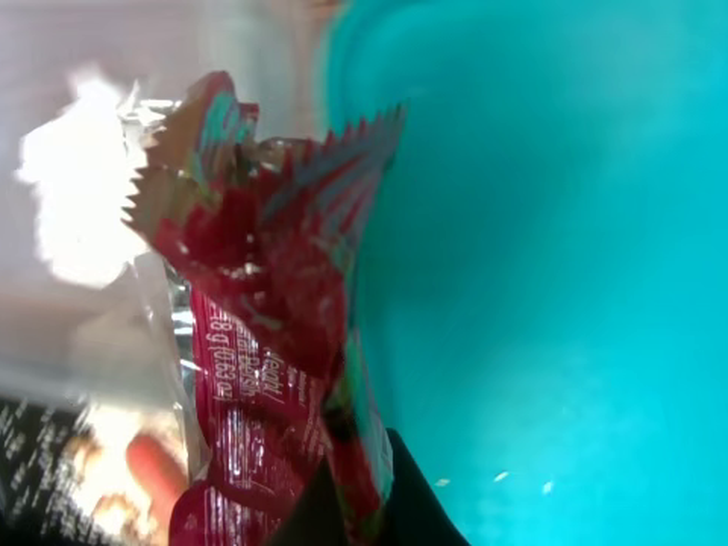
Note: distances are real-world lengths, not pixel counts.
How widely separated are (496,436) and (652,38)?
0.212m

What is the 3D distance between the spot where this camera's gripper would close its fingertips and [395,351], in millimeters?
187

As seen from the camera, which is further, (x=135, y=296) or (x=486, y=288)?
(x=135, y=296)

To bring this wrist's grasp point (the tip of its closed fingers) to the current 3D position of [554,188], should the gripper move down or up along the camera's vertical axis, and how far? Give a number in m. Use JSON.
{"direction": "up", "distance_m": 0.074}

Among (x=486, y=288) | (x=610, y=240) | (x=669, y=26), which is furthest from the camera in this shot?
(x=486, y=288)

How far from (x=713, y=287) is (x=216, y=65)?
0.267 m

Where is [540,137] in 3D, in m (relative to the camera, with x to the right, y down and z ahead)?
(0.082, -0.063, 0.226)

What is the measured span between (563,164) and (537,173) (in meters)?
0.012

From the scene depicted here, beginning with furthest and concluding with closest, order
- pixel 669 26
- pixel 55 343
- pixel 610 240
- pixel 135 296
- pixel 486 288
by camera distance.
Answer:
pixel 55 343, pixel 135 296, pixel 486 288, pixel 610 240, pixel 669 26

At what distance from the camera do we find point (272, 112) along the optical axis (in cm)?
25.1

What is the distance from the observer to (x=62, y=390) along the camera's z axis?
1.201 feet

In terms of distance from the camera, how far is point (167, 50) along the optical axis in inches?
10.20

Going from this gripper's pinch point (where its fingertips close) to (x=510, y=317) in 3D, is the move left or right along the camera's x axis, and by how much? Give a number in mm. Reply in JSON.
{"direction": "right", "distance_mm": 77}

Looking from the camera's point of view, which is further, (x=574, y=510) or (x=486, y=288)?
(x=574, y=510)

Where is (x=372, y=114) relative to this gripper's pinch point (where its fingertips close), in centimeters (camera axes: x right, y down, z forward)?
(0.4, -11.2, 14.8)

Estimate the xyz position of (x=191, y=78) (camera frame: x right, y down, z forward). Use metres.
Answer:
(-0.091, -0.103, 0.260)

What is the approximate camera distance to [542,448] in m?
0.276

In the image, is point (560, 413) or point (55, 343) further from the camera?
point (55, 343)

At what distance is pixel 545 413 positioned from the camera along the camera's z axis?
0.883 ft

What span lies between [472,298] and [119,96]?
0.735 ft

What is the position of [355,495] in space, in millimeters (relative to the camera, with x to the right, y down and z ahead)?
(-1, 30, 66)

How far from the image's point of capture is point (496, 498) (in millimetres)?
295

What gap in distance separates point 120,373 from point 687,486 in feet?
1.170

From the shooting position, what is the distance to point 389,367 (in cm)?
28.6

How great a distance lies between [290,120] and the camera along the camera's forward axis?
0.248m

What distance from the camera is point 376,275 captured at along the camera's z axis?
27.0cm

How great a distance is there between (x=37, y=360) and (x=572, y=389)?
36.9 cm
